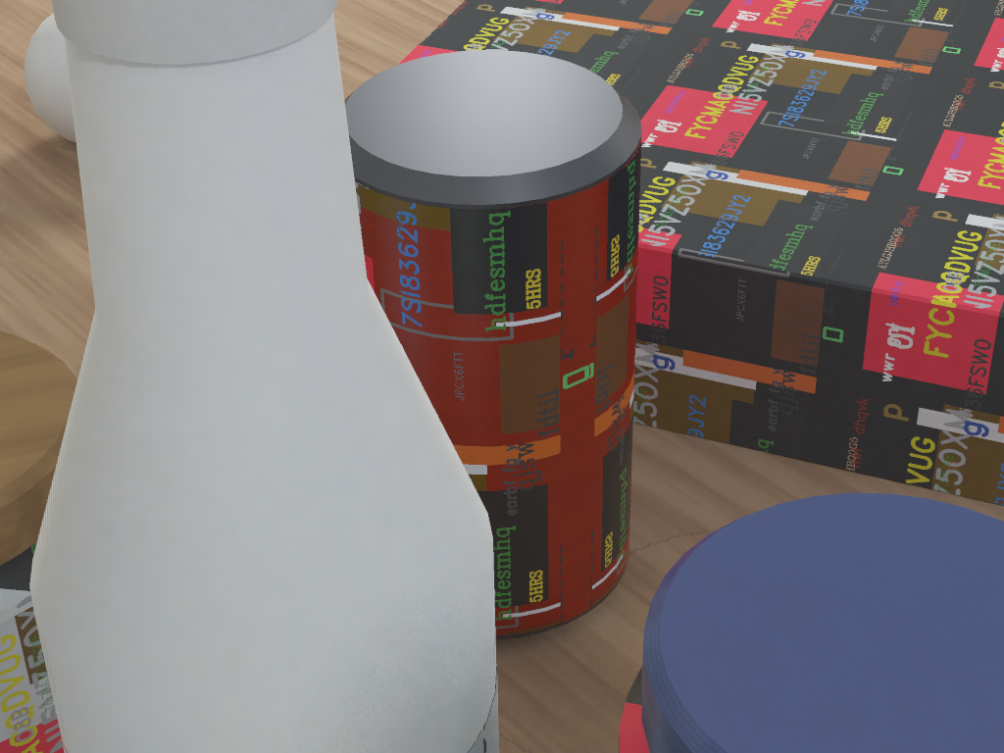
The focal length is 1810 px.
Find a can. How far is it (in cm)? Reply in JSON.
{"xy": [515, 299], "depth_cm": 36.4}
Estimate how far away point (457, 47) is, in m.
0.56
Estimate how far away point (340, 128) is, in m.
0.20
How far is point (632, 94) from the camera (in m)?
0.53
